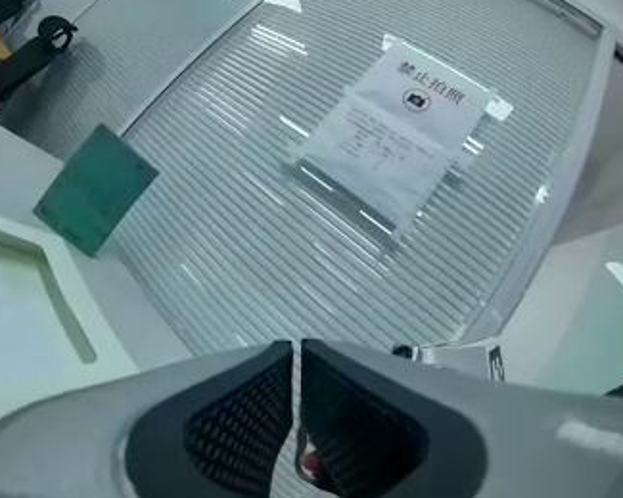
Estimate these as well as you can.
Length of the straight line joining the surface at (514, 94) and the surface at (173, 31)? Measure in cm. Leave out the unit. 124.7
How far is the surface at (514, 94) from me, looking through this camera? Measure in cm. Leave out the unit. 65.7
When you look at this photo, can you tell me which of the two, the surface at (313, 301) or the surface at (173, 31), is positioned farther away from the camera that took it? surface at (173, 31)
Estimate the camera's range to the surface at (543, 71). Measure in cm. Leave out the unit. 65.2
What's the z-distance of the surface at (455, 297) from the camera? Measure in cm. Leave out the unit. 62.0
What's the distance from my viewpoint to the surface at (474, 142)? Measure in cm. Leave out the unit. 65.4
